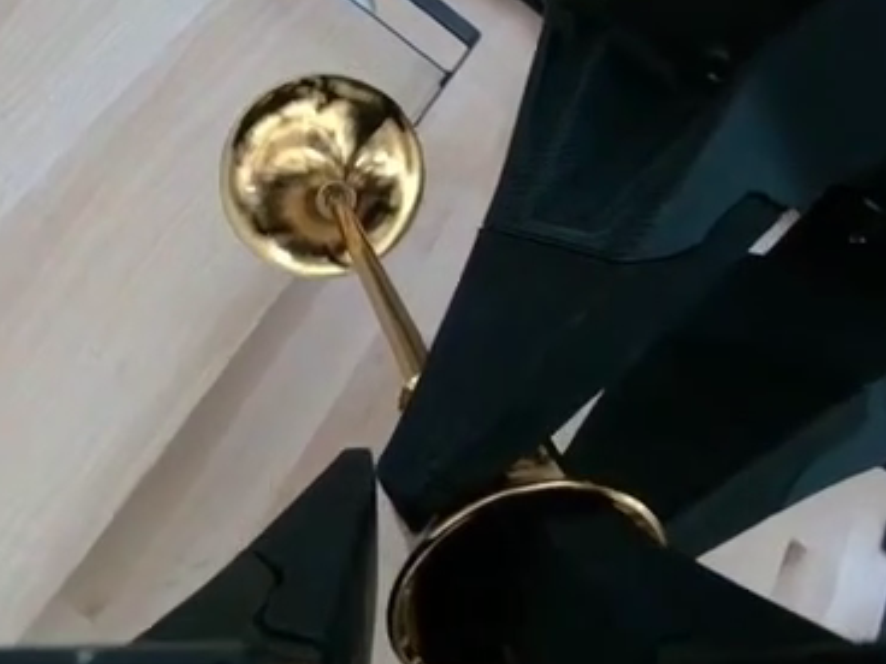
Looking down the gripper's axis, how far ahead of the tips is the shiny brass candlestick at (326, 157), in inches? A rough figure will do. 3
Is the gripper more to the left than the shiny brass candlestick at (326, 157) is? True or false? false
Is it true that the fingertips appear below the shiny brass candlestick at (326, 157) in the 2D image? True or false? true
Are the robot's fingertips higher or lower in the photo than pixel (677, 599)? higher
